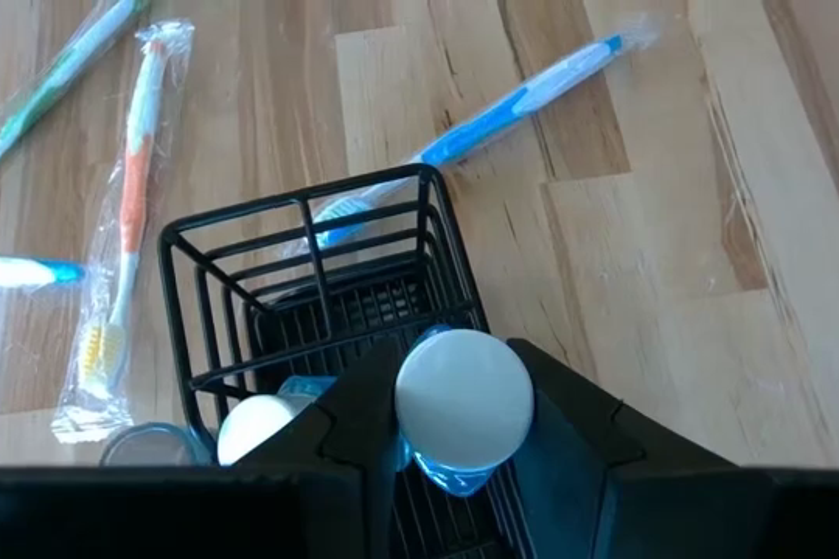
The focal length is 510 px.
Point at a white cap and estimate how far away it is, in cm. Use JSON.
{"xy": [463, 381], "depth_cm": 8.0}
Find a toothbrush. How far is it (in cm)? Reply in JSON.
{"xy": [104, 336], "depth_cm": 21.3}
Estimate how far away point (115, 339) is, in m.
0.22
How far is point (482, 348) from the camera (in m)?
0.08
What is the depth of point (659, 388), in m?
0.21
